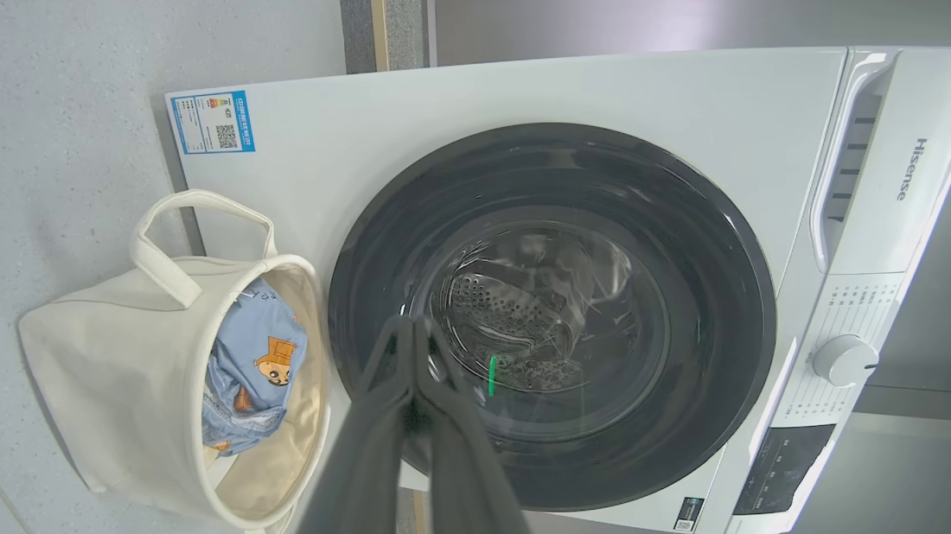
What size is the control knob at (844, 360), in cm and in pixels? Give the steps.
Physical span ≈ 5.6 cm
Endpoints: (830, 383), (859, 338)
Apparent span = √((859 - 830)² + (383 - 338)²) = 54 px
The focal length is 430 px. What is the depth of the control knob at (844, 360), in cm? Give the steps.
Depth = focal length × physical span / apparent span = 430 × 5.6 / 54 = 44.6 cm
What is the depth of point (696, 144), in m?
0.39
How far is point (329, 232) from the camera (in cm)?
51.8
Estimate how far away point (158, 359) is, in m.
0.35
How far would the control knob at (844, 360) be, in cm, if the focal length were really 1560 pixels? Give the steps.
Depth = focal length × physical span / apparent span = 1560 × 5.6 / 54 = 161.8 cm
